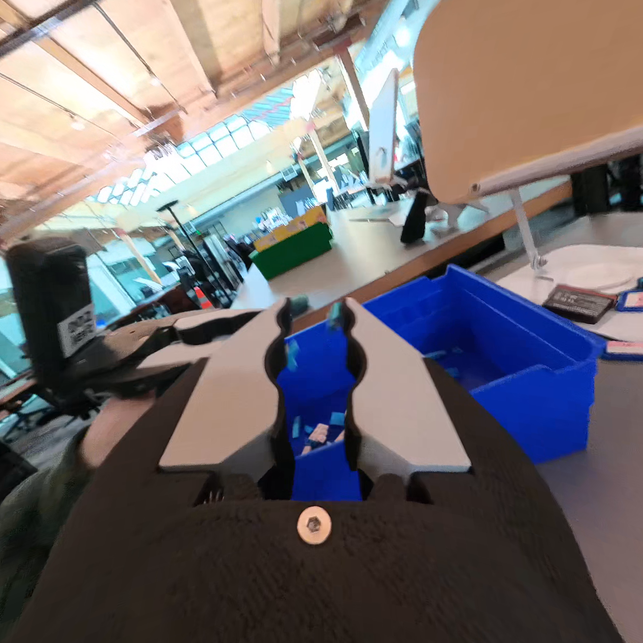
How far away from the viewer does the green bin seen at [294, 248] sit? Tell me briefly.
Approximately 98.8 cm.
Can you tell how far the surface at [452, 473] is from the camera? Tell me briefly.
Around 6.2 cm.
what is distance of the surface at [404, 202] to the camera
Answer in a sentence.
Its depth is about 111.2 cm.
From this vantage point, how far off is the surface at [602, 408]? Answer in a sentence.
It's about 23.7 cm away.
